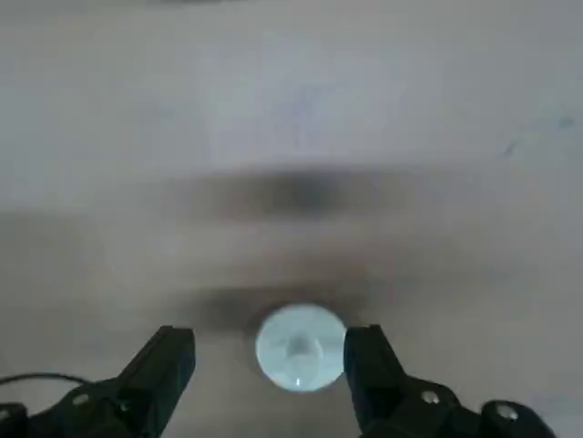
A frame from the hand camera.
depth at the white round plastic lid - 0.224 m
